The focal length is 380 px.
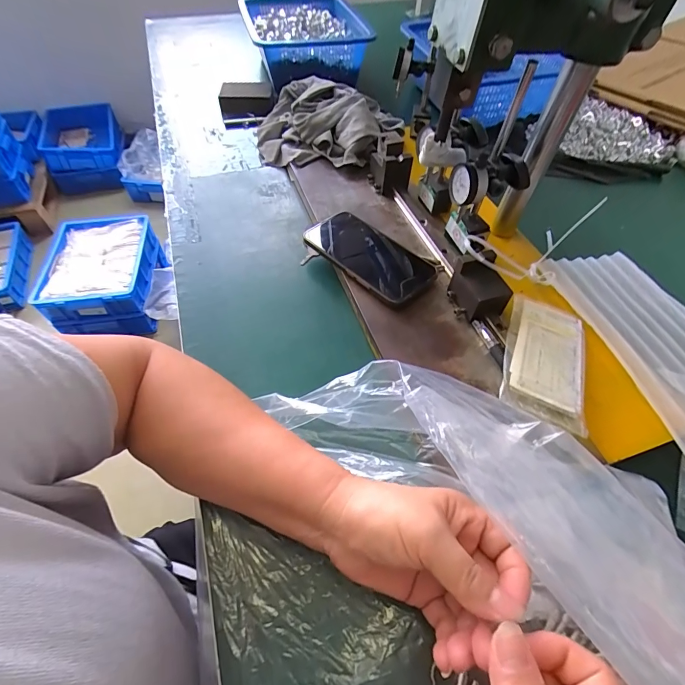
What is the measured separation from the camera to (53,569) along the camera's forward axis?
18.1 cm

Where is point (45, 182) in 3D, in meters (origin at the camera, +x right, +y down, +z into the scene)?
(-1.496, -0.808, 1.909)

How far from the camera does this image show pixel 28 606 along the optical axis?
16.2 cm

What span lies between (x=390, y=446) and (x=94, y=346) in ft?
0.834

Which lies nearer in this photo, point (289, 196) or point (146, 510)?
point (146, 510)

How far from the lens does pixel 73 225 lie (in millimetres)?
1457

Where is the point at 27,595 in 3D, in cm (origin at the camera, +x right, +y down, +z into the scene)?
(-13.7, 11.0, 16.4)

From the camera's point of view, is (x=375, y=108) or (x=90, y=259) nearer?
(x=375, y=108)

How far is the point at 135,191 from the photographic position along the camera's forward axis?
183.7cm

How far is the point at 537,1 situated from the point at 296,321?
0.334m

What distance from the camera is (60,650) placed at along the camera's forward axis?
6.38 inches

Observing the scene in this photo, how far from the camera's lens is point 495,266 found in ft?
1.306

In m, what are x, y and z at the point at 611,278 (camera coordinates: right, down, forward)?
(0.321, -0.077, 0.452)

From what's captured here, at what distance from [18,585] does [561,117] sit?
531 mm

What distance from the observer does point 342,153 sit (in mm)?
569

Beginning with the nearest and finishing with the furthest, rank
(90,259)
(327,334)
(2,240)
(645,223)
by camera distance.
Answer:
(327,334) → (645,223) → (90,259) → (2,240)

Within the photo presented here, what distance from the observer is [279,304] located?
1.471 feet

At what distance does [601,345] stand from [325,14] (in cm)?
79.7

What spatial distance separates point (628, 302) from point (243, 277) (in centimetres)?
44.9

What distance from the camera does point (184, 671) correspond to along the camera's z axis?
0.769 ft

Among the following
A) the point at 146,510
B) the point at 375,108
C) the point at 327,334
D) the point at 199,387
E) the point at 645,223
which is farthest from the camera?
the point at 375,108

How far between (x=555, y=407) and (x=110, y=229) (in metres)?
1.534

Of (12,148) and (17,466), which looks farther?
(12,148)
